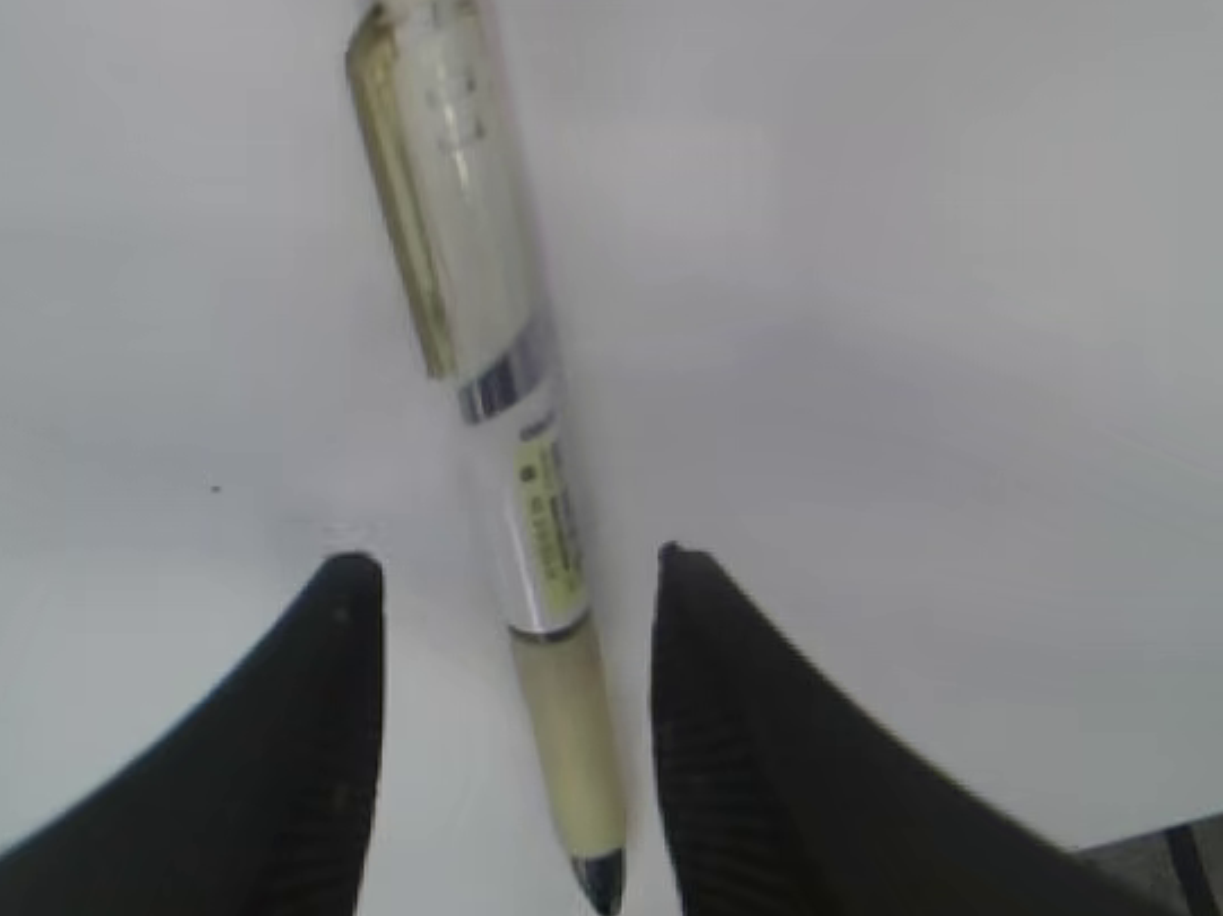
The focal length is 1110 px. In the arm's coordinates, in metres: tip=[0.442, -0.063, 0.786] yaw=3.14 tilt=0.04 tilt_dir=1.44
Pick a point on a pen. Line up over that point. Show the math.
Pen: pixel (489, 448)
Going straight down, the gripper lands at: (520, 537)
Error right in the image: about -0.004 m
Error up in the image: about 0.012 m
Image right, in the arm's axes = (cos(yaw), sin(yaw)) = (cos(3.14), sin(3.14)) = (-1.000, 0.002)
Image up, in the arm's axes = (-sin(yaw), cos(yaw)) = (-0.002, -1.000)
Move = error right * image right + error up * image up = -0.004 * (-1.000, 0.002) + 0.012 * (-0.002, -1.000) = (0.004, -0.012) m
Goal = tip + move = (0.442, -0.063) + (0.004, -0.012) = (0.446, -0.075) m
Length of the move = sqrt(0.004^2 + (-0.012)^2) = 0.013 m
Already lined up (within 0.02 m)? 0.013 < 0.02, so yes
